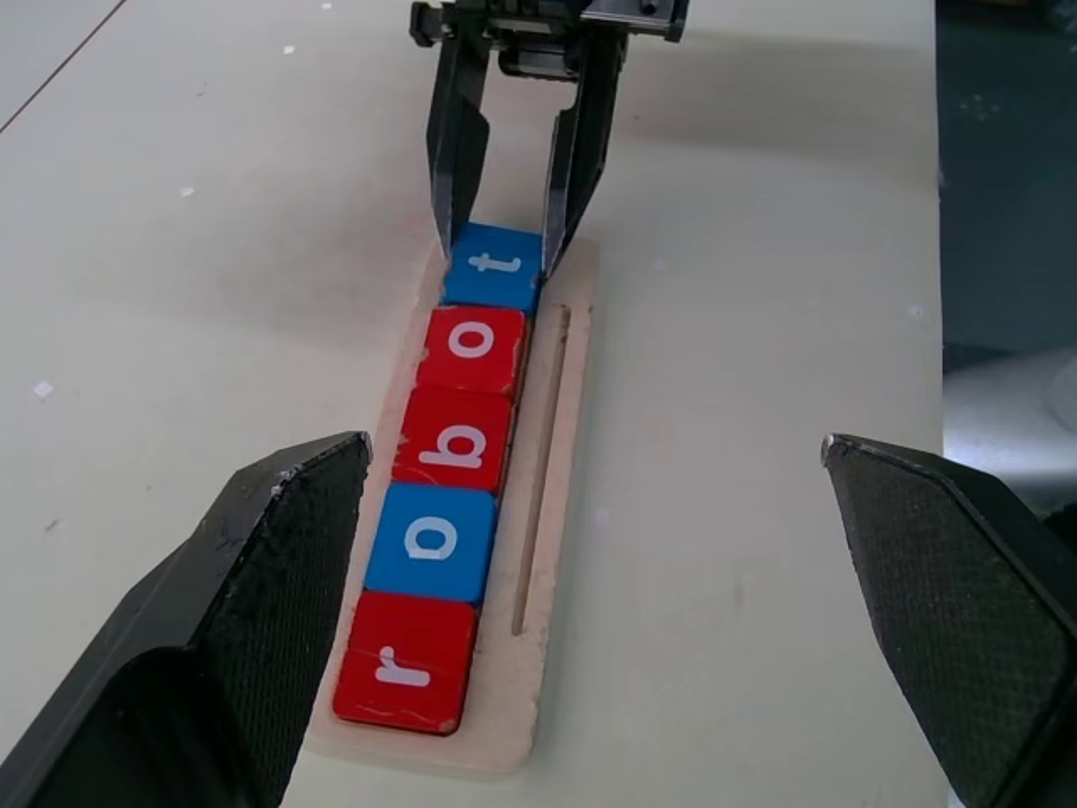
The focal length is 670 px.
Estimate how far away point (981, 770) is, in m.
0.065
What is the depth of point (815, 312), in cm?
22.3
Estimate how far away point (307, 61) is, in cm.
29.5
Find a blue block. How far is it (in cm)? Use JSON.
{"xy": [435, 531], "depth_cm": 18.1}
